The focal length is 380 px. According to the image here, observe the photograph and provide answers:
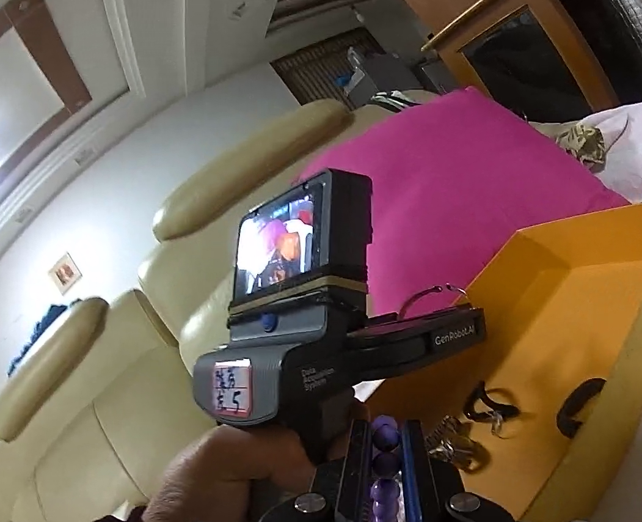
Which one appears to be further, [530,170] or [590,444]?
[530,170]

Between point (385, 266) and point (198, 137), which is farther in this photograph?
point (198, 137)

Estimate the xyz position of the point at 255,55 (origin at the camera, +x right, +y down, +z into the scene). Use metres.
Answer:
(-0.880, -2.525, 4.075)

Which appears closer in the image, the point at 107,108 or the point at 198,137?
the point at 107,108

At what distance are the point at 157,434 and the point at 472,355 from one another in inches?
24.55

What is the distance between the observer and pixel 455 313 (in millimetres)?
181

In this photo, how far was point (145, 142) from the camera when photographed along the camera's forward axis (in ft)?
12.595

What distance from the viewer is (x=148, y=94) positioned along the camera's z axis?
344.3cm

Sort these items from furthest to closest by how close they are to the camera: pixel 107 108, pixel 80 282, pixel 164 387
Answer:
pixel 80 282 → pixel 107 108 → pixel 164 387

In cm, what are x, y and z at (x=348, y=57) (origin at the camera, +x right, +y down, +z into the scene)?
(23.1, -251.1, 411.3)

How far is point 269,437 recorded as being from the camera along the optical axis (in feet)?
0.488

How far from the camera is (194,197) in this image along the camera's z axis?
0.752 meters

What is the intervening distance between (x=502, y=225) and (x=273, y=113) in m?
4.325

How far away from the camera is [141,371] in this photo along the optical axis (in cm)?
74.2

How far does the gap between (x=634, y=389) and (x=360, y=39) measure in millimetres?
5509

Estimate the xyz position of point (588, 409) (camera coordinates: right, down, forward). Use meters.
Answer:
(0.177, 0.093, 0.189)

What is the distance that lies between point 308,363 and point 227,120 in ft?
14.681

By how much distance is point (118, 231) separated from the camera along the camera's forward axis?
3.688 metres

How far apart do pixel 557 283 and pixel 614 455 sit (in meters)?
0.242

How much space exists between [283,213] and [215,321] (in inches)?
18.49

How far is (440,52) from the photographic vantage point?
3.123ft

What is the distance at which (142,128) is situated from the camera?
12.594ft

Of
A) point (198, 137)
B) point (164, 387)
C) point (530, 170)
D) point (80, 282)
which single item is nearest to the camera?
point (530, 170)
